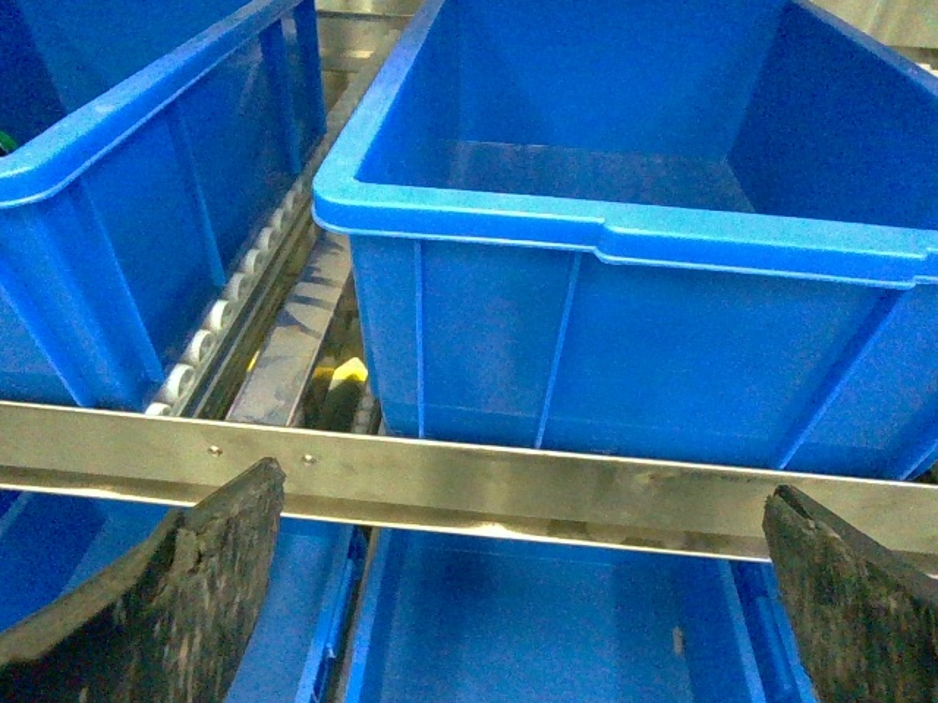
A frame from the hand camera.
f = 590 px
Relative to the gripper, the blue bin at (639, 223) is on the right.
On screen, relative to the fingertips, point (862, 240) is higher.
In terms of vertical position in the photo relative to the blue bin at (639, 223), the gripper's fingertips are further down.
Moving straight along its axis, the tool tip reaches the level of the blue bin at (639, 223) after 0.130 meters.
